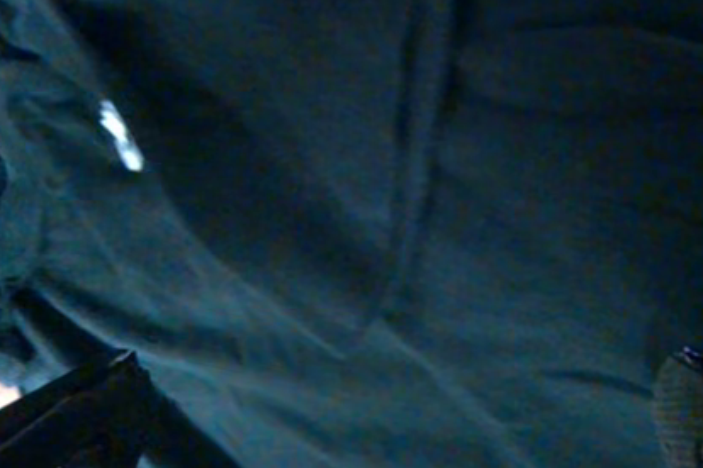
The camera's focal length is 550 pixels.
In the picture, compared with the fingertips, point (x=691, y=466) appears lower.
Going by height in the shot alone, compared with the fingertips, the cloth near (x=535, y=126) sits higher.
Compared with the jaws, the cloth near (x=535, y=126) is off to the right.
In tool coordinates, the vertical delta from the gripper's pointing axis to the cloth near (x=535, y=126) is 3.4 centimetres up.
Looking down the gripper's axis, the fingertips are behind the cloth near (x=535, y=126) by 3.6 centimetres.
